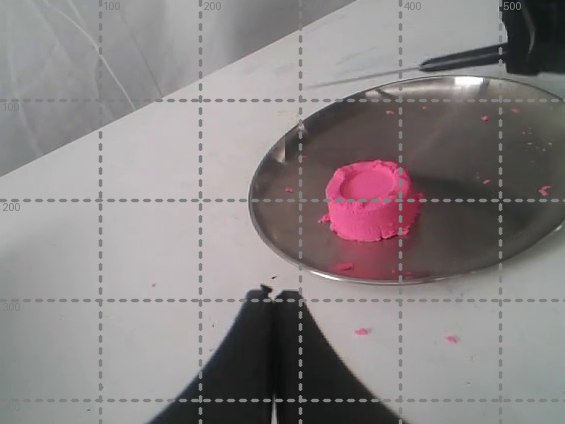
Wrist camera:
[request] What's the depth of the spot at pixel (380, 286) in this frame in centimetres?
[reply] About 32.5 centimetres
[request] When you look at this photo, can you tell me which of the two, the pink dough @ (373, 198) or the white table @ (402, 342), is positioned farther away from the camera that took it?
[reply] The pink dough
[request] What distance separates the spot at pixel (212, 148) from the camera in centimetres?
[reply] About 55.9 centimetres
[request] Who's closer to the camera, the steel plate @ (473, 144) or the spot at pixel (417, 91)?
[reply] The steel plate @ (473, 144)
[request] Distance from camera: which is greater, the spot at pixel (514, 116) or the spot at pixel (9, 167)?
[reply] The spot at pixel (9, 167)
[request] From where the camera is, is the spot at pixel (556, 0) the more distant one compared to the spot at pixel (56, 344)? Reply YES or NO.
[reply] NO
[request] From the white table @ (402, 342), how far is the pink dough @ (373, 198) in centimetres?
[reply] About 10.4 centimetres
